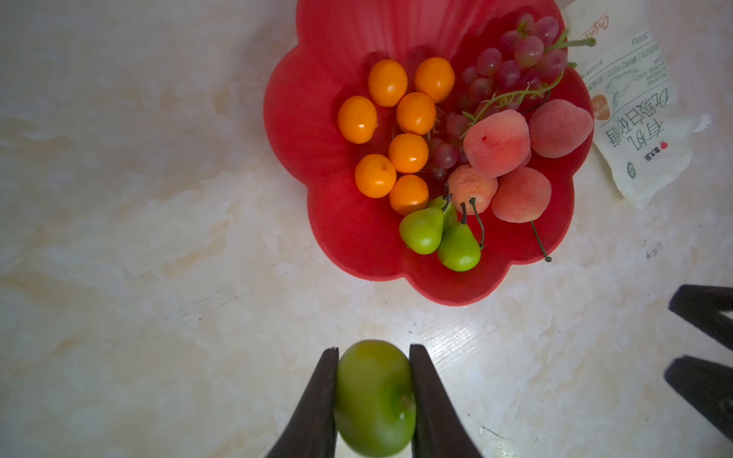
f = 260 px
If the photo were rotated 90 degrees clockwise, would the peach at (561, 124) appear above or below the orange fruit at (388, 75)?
Below
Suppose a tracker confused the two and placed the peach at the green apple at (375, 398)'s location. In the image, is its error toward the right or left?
Left
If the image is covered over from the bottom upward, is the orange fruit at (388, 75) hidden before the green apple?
No
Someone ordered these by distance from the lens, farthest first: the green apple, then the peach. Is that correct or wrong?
Wrong
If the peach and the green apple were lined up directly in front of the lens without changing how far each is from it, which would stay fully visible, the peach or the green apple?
The green apple
